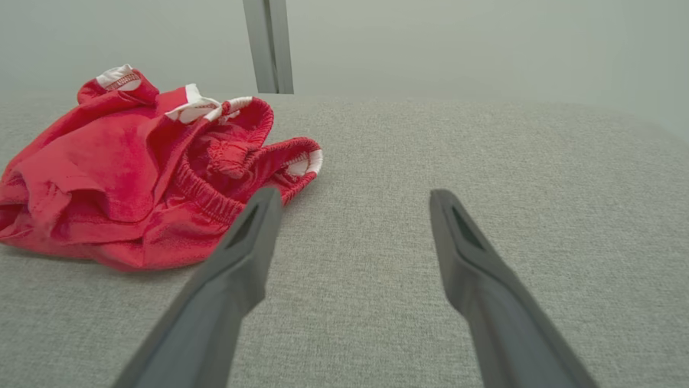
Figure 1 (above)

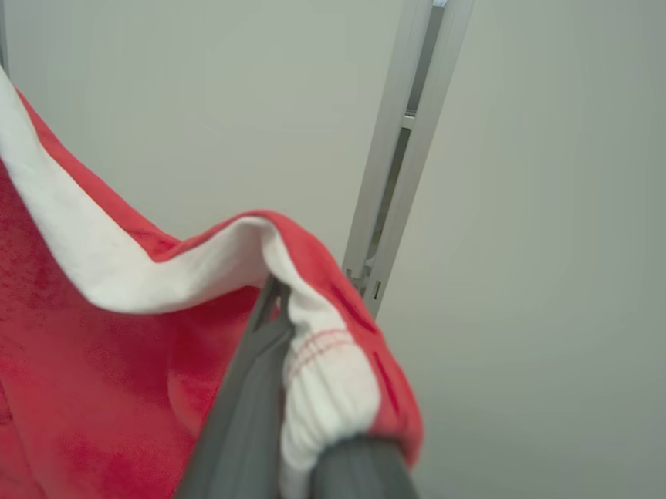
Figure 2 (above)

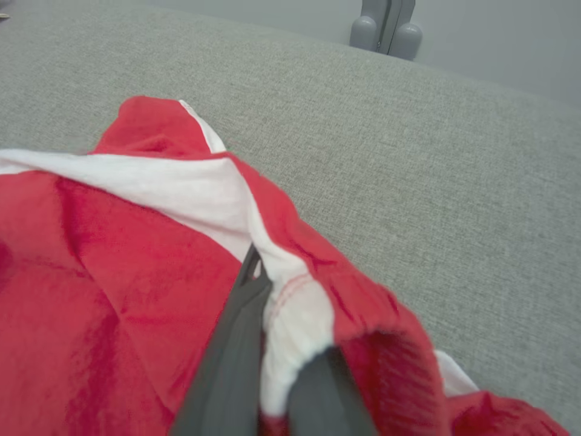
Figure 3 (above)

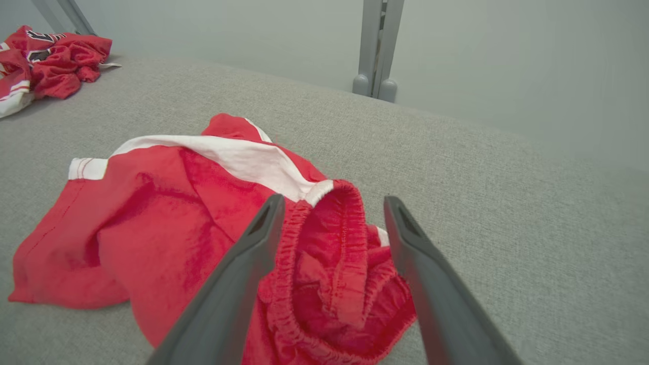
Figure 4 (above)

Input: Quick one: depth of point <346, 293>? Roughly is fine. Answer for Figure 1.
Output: roughly 22 cm
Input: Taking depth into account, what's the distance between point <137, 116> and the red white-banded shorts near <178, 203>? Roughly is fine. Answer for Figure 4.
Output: roughly 19 cm
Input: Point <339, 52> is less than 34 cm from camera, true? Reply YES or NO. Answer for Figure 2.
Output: NO
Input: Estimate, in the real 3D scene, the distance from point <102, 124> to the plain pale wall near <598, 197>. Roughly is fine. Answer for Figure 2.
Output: roughly 91 cm
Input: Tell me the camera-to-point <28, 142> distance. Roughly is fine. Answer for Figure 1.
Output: roughly 36 cm
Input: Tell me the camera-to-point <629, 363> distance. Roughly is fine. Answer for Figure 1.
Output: roughly 19 cm
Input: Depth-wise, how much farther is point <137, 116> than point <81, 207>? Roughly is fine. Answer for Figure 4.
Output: roughly 9 cm
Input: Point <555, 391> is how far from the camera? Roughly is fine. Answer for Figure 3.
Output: roughly 13 cm
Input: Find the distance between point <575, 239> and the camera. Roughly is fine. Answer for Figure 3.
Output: roughly 16 cm
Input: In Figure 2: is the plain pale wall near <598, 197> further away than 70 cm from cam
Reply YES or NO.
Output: NO
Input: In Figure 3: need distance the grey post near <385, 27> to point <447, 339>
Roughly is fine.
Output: roughly 51 cm
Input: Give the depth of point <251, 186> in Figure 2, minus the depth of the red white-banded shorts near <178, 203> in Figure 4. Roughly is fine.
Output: 49 cm
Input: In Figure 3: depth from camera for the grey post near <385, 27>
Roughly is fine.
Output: roughly 49 cm
